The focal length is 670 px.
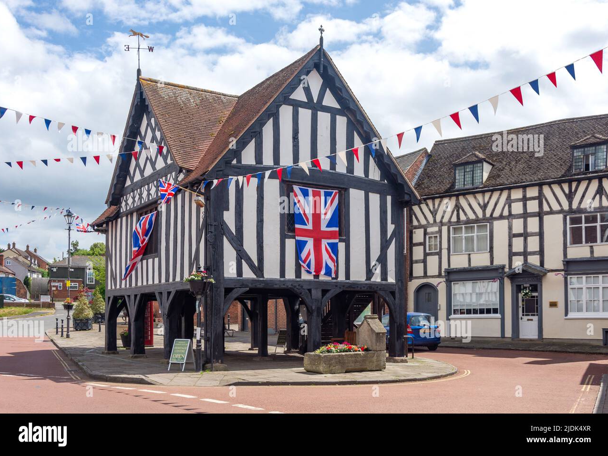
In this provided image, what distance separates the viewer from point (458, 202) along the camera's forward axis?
1305 inches

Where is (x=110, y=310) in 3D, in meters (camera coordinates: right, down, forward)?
(-7.22, 3.08, 24.84)

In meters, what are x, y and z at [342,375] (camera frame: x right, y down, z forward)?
(0.91, 3.53, 15.93)

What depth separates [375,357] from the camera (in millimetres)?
17123

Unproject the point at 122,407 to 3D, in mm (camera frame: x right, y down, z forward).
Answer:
(-2828, 2802, 10394)

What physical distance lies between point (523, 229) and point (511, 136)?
19.3 feet

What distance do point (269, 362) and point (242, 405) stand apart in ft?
30.4

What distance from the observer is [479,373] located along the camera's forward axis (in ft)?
58.1

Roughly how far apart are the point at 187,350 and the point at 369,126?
874cm

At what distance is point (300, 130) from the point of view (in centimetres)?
1948

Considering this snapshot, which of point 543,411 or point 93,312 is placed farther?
point 93,312

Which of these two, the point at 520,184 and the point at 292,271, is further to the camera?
the point at 520,184

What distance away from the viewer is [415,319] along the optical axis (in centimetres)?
2712

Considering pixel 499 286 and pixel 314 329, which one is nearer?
pixel 314 329

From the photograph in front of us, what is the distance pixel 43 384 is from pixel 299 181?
8755 mm

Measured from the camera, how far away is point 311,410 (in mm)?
10344

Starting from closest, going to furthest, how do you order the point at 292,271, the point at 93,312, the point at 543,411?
the point at 543,411
the point at 292,271
the point at 93,312

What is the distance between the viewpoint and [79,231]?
97.6 ft

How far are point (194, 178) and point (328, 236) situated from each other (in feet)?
14.3

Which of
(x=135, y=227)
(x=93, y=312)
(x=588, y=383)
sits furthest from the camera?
(x=93, y=312)

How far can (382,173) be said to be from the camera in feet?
69.9

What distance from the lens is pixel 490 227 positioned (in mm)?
31756

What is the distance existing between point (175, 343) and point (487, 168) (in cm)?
2013
